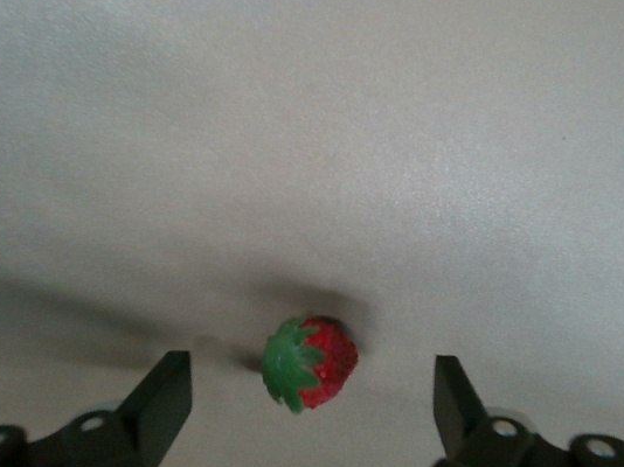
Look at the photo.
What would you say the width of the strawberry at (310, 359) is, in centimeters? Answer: 3.3 cm
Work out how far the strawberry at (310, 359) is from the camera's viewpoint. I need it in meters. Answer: 0.153 m
